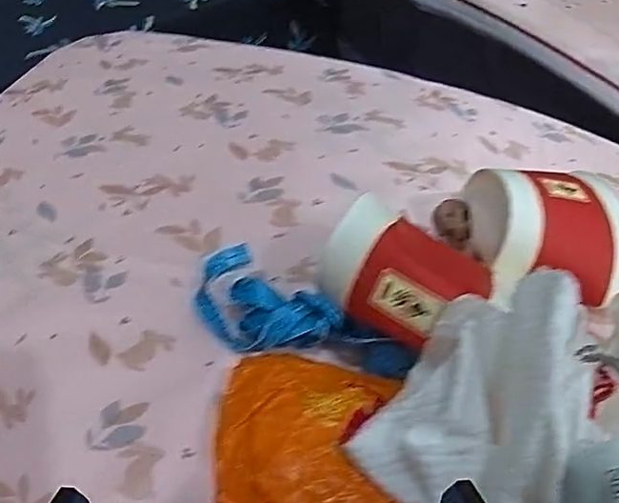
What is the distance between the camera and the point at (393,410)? Roughly 183 mm
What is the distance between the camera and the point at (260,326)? Roughly 233 mm
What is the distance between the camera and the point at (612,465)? Roughly 150 mm
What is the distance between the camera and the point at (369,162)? Roughly 344 mm
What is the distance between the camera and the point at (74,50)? Roughly 443 mm
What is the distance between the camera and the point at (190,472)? Roughly 202 mm
